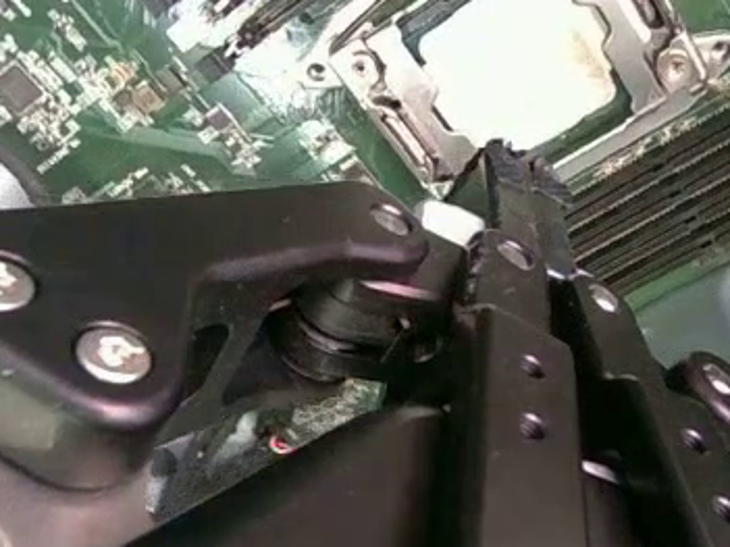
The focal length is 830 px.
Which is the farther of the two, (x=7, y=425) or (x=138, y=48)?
(x=138, y=48)

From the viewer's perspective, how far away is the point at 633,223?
23.7 centimetres

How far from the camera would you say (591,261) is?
24.7 centimetres

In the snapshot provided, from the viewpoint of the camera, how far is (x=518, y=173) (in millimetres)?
151

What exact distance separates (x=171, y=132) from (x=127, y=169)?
0.064ft

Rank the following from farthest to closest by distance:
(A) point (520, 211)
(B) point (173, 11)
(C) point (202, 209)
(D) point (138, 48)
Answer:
(D) point (138, 48)
(B) point (173, 11)
(A) point (520, 211)
(C) point (202, 209)

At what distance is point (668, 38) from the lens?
8.17 inches

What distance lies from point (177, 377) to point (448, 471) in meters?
0.026

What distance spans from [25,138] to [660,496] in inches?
8.63

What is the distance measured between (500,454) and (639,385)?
0.031 metres

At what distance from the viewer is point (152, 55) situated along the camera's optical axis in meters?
0.230

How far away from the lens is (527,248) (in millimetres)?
129

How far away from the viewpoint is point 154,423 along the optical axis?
0.070 m

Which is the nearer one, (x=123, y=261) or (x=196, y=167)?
(x=123, y=261)

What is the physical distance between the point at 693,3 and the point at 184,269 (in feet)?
0.564

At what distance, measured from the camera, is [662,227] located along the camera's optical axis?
23.6cm

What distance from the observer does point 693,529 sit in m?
0.077

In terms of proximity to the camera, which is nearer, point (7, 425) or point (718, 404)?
point (7, 425)

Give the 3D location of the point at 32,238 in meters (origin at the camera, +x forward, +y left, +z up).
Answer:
(0.079, 0.030, 0.003)

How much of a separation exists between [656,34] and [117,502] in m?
0.186

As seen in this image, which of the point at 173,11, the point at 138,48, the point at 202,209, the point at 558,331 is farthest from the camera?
the point at 138,48

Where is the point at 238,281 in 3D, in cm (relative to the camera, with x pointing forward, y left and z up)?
(9.0, 1.3, -0.1)

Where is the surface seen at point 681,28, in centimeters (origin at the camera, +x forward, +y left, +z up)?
(20.4, -8.2, 6.4)
